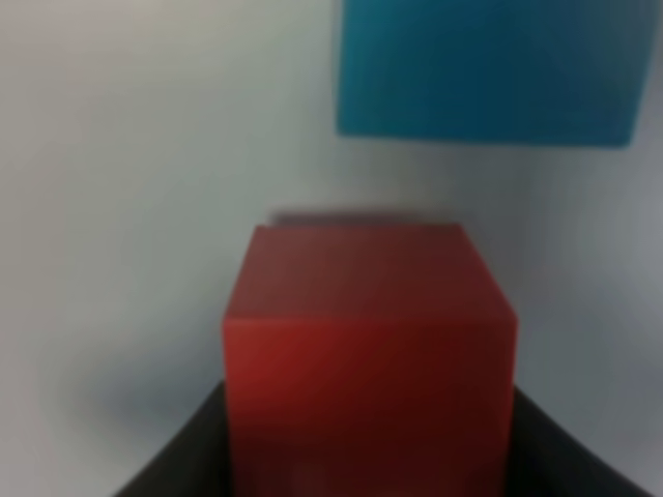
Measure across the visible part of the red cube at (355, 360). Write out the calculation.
Actual size ≈ 4.4 cm
Edges: (224, 360), (514, 360)
Size in pixels = 514 - 224 = 290 px
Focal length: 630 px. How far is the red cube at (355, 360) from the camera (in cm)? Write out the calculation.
Depth = focal length * actual size / size in pixels = 630 * 4.4 / 290 = 9.6 cm
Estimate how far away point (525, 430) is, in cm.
10.4
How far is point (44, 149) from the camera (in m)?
0.116
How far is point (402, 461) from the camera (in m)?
0.101
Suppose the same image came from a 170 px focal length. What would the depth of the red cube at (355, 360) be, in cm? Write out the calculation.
Depth = focal length * actual size / size in pixels = 170 * 4.4 / 290 = 2.6 cm
